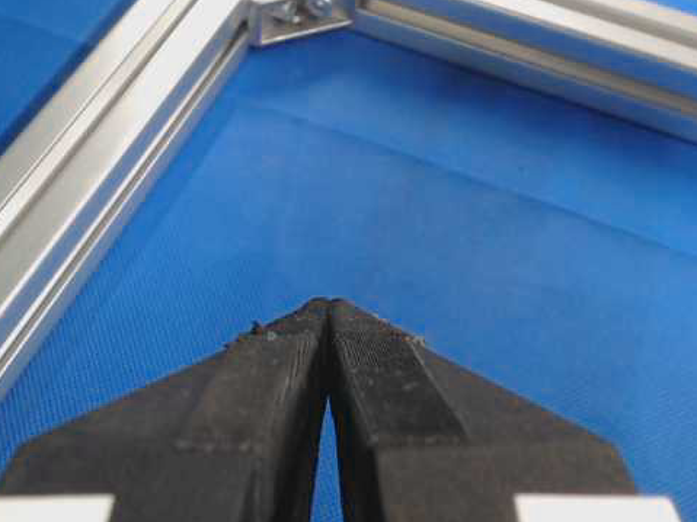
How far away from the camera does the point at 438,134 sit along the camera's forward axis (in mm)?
310

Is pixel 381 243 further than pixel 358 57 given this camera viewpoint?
No

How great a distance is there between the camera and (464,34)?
318mm

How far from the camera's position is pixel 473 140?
0.31 meters

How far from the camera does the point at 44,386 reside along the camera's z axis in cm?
23.7

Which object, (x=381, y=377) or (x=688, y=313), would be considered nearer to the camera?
(x=381, y=377)

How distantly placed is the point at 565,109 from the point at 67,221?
175mm

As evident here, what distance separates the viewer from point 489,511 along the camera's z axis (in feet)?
0.22

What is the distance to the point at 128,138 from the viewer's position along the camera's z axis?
0.853ft

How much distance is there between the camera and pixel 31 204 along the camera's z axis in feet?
0.80

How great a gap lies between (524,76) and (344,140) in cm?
6.8

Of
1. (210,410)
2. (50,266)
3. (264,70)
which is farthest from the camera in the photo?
(264,70)

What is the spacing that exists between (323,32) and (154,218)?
104 millimetres

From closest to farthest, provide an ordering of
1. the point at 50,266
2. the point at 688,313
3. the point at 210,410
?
the point at 210,410 < the point at 50,266 < the point at 688,313

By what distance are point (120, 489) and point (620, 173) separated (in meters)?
0.27

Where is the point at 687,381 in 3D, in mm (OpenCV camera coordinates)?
(95, 34, 263)

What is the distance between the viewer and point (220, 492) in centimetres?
6.9

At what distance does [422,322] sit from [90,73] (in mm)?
123

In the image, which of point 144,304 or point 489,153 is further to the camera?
point 489,153

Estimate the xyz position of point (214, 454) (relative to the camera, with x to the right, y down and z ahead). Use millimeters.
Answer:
(-11, 15, 73)

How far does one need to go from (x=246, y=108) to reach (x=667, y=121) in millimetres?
140

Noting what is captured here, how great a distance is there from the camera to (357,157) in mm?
300

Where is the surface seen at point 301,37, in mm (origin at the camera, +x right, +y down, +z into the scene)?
(-17, -80, 332)
